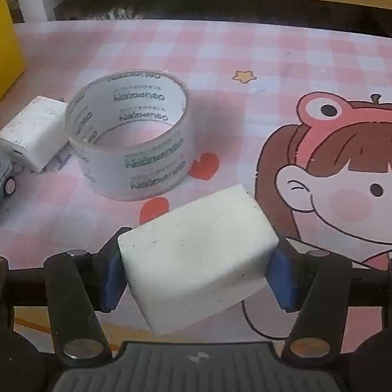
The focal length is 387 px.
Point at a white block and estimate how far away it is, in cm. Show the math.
Pixel: (196, 269)
Endpoints: (130, 292), (271, 226)
Size in the image = √((271 − 130)² + (292 − 226)²) = 156 px
True size ≈ 4.7 cm
Depth = focal length × true size ÷ size in the image = 387 × 4.7 ÷ 156 = 11.7 cm
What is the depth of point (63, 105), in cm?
27.3
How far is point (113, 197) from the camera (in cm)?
23.9
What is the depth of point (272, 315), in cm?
18.1
